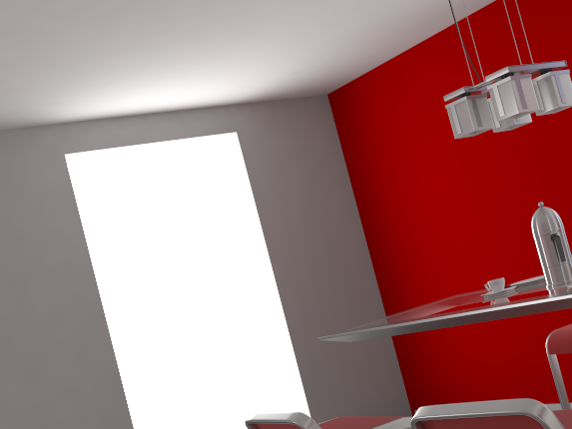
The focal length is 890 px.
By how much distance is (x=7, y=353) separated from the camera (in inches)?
203

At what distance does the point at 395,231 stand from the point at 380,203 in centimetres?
25

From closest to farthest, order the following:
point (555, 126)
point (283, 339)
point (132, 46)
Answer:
point (132, 46), point (555, 126), point (283, 339)

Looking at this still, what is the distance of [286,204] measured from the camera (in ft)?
21.2

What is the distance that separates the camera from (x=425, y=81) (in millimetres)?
6029

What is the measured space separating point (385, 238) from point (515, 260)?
1219mm

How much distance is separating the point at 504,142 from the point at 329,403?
222 cm

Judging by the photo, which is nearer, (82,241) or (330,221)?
(82,241)

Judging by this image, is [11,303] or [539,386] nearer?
[11,303]

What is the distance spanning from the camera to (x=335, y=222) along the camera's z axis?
6677mm

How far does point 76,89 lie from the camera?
4997 mm

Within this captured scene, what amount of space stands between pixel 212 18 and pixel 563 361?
2992mm

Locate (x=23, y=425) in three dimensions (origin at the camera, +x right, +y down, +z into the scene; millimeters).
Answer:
(-1530, 1231, 5116)

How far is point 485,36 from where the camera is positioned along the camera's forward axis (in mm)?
5554

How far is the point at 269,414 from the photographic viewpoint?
2751 millimetres

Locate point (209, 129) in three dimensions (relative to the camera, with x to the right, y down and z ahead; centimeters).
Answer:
(-54, -60, 625)

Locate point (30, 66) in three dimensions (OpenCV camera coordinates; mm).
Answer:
(-1258, -728, 4404)

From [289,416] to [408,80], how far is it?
3.94m

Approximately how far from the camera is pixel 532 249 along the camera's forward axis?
5512mm

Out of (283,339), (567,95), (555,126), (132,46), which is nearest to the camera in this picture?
(567,95)

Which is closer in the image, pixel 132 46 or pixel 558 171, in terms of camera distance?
pixel 132 46

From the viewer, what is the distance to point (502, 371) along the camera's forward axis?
19.3 ft

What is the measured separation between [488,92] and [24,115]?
10.1ft
